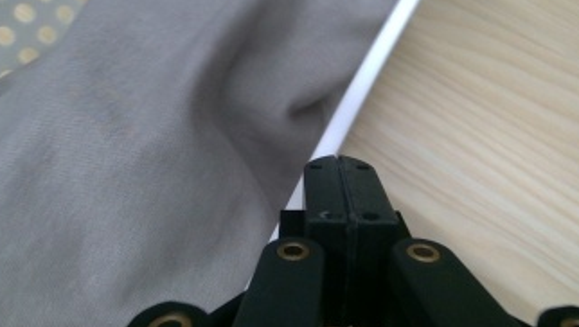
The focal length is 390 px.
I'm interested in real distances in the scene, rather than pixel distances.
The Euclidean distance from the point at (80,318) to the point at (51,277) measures 2.2cm.
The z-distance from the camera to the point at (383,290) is 8.0cm.
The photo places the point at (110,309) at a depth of 16.3cm.
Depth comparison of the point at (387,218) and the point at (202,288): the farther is the point at (202,288).
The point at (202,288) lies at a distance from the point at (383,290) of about 11.2cm.
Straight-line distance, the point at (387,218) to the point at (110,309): 13.5cm.
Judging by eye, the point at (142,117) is 18.1cm from the camera.
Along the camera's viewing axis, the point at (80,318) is 16.1cm out.
